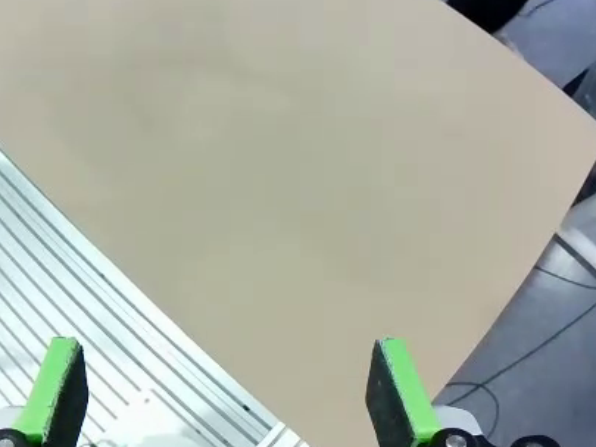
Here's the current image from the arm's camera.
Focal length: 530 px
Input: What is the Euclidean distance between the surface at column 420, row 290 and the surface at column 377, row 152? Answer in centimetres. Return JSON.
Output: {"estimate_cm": 18.6}
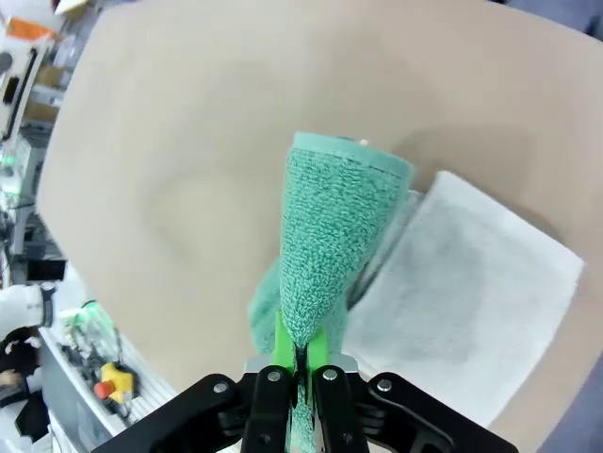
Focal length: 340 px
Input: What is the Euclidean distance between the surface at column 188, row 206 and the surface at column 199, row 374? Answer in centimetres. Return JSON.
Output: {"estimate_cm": 22.4}
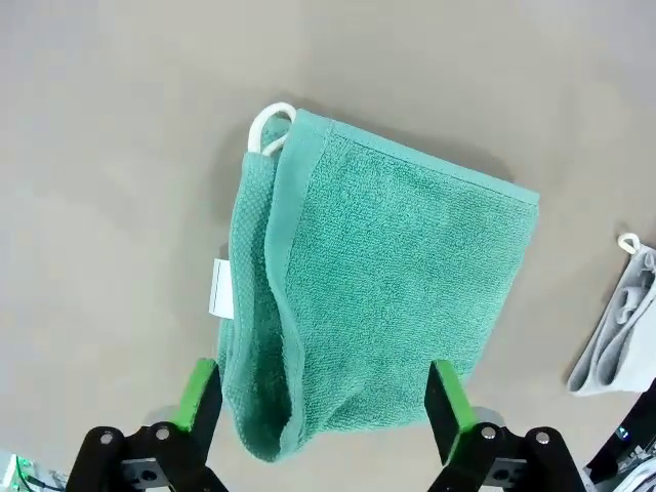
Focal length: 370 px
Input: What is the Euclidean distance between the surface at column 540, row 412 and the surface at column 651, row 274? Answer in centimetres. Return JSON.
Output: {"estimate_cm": 18.4}
